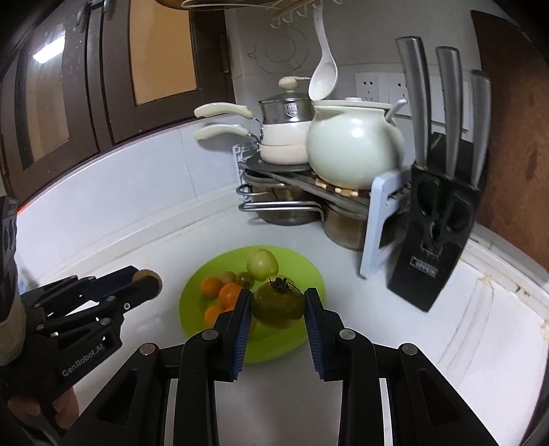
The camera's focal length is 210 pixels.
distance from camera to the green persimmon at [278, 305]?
approximately 10 cm

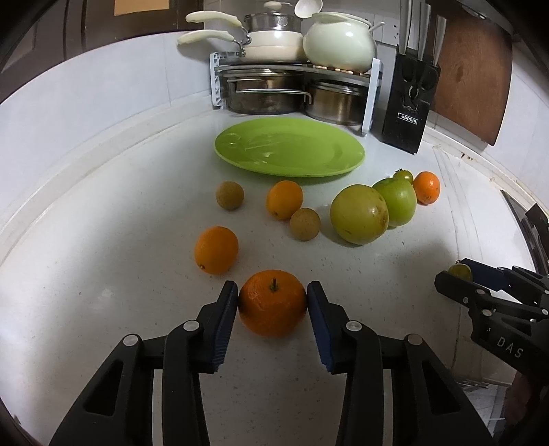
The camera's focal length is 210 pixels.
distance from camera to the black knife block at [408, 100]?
approximately 28 cm

